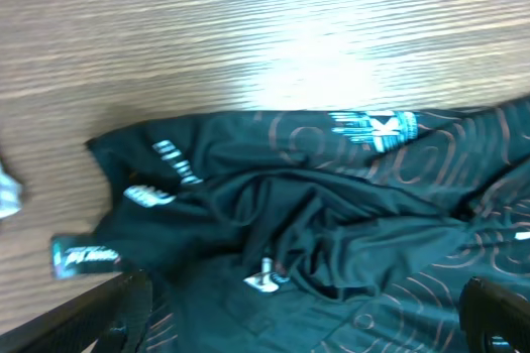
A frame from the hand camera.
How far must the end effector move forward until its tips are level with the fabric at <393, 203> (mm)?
146mm

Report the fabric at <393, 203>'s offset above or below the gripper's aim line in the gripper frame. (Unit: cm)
down 6.1cm

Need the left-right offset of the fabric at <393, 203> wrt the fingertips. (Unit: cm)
right 6.6cm

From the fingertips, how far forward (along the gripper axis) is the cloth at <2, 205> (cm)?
9.6cm

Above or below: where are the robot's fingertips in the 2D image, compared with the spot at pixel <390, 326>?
above

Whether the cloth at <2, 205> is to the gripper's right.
nope

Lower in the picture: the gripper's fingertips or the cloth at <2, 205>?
the gripper's fingertips

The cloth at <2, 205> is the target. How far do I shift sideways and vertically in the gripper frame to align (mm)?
left 183mm, then down 32mm

